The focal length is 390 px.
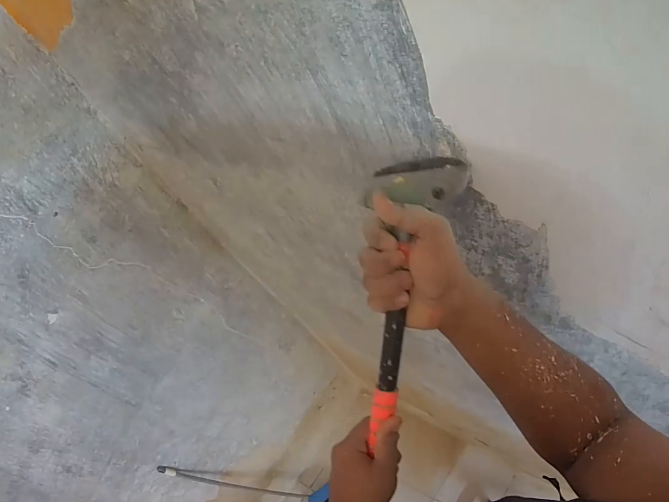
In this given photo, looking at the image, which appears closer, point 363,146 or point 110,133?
point 363,146

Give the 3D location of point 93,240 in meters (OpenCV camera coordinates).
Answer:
(-0.563, -0.039, 0.780)

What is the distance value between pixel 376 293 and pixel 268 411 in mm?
1341

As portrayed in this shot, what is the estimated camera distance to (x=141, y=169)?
826mm

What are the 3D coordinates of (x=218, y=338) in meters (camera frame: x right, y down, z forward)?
(-0.372, 0.274, 1.173)

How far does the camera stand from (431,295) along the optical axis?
309 millimetres

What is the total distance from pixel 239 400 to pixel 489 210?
127.7cm

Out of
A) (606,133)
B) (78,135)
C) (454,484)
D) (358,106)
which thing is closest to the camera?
(358,106)

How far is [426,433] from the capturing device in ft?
5.52

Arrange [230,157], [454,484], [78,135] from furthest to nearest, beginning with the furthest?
1. [454,484]
2. [78,135]
3. [230,157]

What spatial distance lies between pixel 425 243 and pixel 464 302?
0.195 ft

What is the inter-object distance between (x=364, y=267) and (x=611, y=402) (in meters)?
0.26

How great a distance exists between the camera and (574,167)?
92.90 inches

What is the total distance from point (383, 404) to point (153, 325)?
0.85m

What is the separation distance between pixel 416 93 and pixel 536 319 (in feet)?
0.99

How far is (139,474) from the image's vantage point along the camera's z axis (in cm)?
104.5

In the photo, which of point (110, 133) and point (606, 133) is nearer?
point (110, 133)

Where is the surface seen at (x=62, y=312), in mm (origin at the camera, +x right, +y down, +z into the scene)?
(-658, 129, 756)

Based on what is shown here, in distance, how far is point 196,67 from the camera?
38.9cm

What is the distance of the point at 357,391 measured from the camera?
2003mm

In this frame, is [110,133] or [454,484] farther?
[454,484]

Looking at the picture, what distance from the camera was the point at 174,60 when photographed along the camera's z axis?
401 millimetres

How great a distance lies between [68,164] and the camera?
0.68 meters
